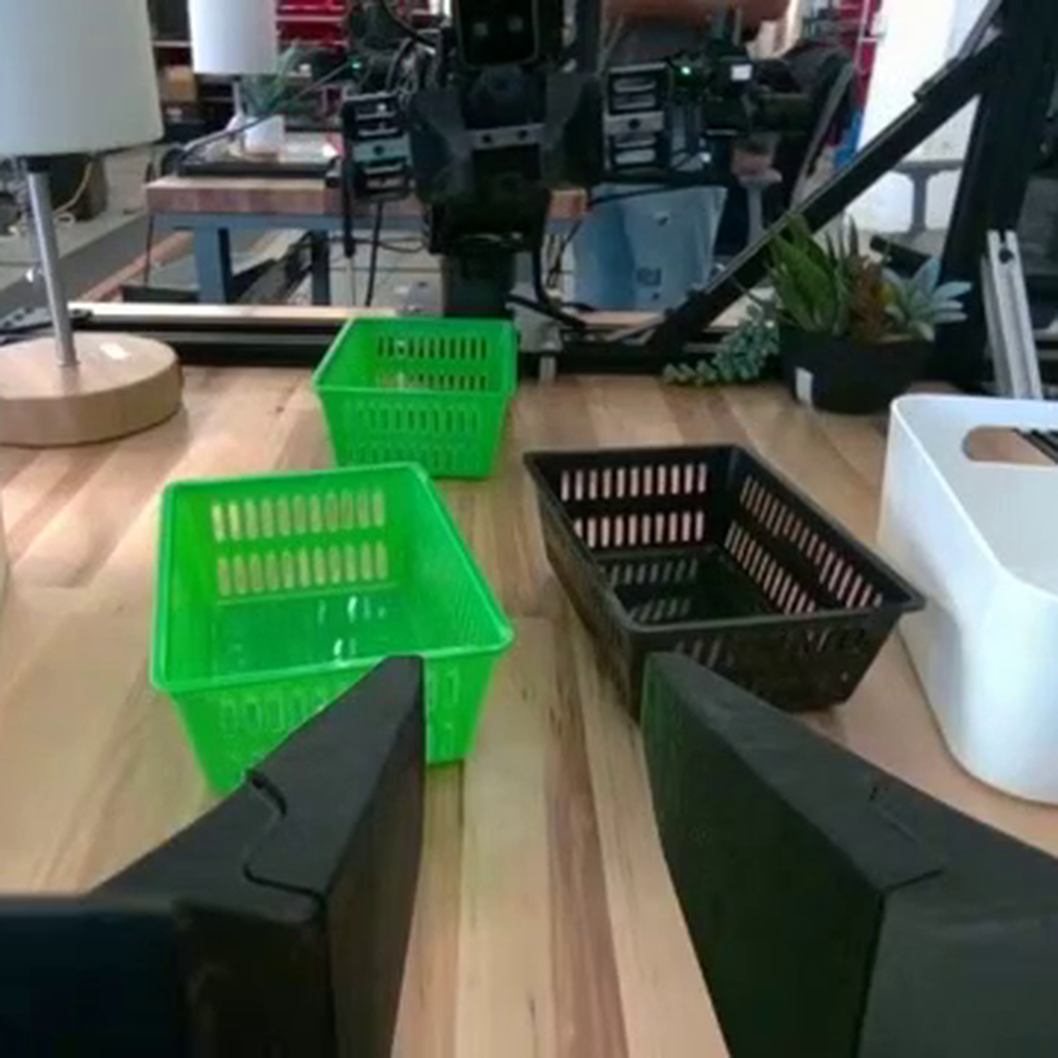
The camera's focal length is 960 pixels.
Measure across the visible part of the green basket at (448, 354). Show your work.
Actual size ≈ 10.7 cm
Edges: (318, 392), (508, 400)
Size in the image = √((508 − 318)² + (400 − 392)²) = 190 px
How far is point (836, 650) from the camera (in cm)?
34.5
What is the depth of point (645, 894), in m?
0.281
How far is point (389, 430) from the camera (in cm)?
54.9
